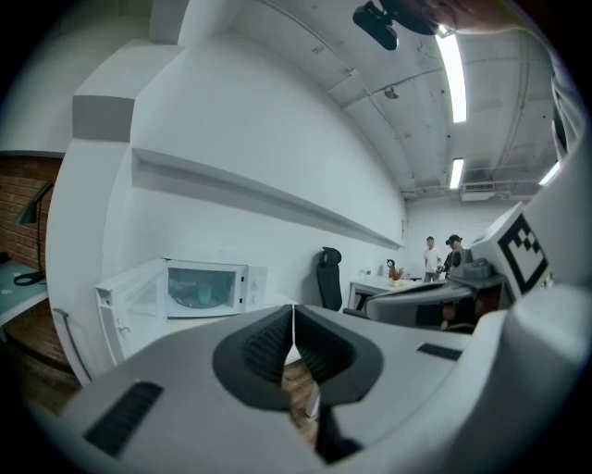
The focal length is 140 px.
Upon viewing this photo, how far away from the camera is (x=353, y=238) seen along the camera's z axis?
1.751 m

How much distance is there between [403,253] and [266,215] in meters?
4.514

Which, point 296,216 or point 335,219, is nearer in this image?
point 296,216

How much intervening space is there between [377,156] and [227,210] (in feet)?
9.025

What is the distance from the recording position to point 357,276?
5.966 ft

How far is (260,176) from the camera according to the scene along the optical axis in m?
0.786

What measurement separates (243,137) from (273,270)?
915 mm

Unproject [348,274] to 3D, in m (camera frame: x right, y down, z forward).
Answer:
(0.653, 0.474, 1.661)

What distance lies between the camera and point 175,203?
2.039ft

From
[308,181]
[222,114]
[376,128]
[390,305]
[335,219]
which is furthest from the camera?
[376,128]

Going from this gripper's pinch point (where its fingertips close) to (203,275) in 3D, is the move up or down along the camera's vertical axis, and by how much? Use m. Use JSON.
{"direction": "down", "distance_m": 0.110}

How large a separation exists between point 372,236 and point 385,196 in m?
0.839

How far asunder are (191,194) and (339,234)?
4.595 ft

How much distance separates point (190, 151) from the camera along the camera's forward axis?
0.532m

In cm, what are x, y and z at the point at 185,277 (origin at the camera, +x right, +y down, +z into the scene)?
(-45.2, 16.6, 47.1)

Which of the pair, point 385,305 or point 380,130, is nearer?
point 385,305

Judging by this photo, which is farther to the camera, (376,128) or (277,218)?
(376,128)

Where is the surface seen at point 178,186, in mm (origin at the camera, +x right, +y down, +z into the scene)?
(-667, -285, 625)

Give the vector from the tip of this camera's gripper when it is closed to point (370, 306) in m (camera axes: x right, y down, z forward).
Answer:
(0.068, 0.019, 0.015)

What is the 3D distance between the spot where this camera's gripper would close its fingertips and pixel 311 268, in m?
1.175

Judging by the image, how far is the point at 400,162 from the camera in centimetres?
232.1

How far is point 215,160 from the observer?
61.7cm

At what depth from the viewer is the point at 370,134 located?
6.170 ft

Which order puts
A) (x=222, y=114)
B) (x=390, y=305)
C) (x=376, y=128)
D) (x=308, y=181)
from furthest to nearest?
(x=376, y=128)
(x=308, y=181)
(x=222, y=114)
(x=390, y=305)

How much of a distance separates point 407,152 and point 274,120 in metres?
2.895

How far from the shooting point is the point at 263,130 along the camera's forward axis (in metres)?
0.785

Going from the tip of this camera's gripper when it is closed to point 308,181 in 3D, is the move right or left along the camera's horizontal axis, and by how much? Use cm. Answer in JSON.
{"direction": "right", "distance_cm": 8.7}
